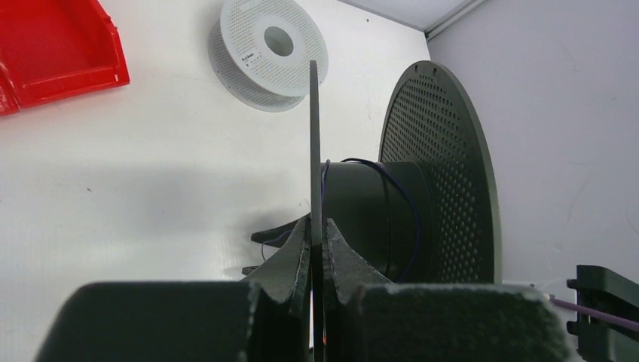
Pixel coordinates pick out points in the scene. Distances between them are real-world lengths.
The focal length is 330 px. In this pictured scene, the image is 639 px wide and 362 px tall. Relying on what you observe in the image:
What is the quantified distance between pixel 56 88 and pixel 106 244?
0.193 meters

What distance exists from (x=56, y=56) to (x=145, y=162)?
0.169m

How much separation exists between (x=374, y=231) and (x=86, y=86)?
420 millimetres

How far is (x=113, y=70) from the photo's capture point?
0.411m

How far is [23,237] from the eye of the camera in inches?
14.19

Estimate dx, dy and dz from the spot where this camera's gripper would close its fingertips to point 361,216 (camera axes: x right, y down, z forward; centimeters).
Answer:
(2.1, -0.1, 2.6)

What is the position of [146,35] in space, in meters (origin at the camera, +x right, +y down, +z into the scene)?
(-0.268, -0.225, 0.488)

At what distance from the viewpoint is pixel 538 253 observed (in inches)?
29.79

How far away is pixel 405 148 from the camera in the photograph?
207 millimetres

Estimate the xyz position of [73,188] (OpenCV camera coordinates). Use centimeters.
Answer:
(-30.7, 0.5, 39.6)

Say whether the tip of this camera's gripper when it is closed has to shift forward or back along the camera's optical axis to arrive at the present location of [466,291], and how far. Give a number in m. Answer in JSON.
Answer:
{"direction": "back", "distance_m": 0.116}

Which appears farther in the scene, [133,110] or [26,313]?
[133,110]

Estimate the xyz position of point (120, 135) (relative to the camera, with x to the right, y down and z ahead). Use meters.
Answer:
(-0.276, -0.067, 0.438)

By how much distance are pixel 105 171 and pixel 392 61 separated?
0.672 metres

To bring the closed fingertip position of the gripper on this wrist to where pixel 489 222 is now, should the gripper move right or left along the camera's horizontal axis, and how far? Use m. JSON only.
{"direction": "right", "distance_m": 0.064}

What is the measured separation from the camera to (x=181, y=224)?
0.456 m

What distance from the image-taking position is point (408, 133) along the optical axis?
204 millimetres

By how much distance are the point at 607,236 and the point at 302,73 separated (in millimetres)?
687

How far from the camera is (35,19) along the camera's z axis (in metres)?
0.413

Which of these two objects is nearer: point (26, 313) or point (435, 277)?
point (435, 277)

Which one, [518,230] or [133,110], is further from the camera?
[518,230]

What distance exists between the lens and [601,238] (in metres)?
0.663

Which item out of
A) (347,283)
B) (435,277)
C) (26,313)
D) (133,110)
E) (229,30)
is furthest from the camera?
(229,30)

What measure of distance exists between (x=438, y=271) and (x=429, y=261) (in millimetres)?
11

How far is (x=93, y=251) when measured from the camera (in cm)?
39.3

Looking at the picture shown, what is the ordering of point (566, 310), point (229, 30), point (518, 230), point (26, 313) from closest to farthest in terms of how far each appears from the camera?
point (26, 313), point (566, 310), point (229, 30), point (518, 230)

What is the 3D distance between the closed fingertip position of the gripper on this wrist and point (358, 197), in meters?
0.037
